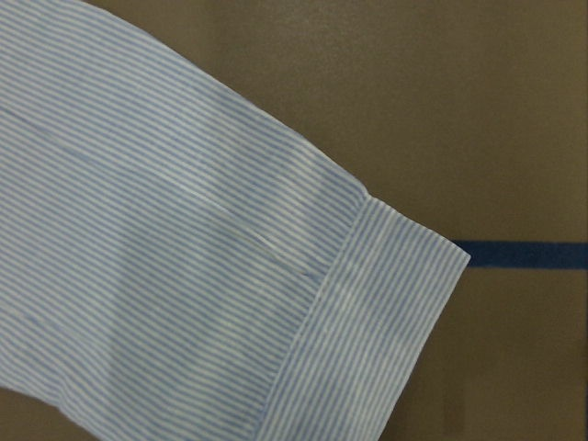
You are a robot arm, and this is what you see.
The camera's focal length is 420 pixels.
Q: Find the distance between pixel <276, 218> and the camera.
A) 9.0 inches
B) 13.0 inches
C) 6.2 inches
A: C
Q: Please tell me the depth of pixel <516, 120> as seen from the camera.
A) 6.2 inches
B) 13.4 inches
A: A
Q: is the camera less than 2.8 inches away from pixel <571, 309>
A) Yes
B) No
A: B
